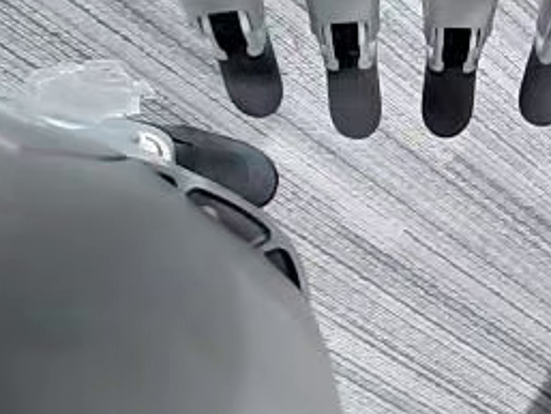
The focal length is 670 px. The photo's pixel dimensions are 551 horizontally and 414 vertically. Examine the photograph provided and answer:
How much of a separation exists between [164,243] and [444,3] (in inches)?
3.25

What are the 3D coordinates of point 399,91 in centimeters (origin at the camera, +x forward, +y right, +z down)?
(58.6, 11.0, -10.3)

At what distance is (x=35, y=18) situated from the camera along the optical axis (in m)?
0.548

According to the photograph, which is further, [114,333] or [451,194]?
[451,194]

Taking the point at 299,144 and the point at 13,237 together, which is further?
the point at 299,144

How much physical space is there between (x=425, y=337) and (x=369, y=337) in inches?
2.16

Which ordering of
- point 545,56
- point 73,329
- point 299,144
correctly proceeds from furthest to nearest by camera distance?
point 299,144
point 545,56
point 73,329

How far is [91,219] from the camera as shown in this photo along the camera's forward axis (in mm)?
145

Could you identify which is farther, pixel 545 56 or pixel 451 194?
pixel 451 194

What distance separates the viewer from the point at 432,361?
24.51 inches

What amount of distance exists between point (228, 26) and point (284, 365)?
0.095 meters

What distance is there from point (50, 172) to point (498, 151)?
511 millimetres

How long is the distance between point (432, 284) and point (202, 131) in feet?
0.816

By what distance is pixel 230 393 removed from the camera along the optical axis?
13.0 cm

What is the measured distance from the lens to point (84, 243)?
0.136m

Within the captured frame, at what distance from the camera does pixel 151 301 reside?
0.130 m

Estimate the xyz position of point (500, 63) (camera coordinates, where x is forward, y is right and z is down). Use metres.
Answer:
(0.594, 0.206, -0.132)

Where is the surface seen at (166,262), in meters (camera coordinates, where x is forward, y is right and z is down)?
(0.145, -0.022, 0.012)

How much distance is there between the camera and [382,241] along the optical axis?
601mm

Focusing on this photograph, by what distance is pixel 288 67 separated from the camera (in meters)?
0.571

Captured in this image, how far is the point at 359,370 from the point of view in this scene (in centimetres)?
61.4

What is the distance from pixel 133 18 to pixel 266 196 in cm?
17.2

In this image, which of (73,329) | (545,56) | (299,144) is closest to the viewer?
(73,329)
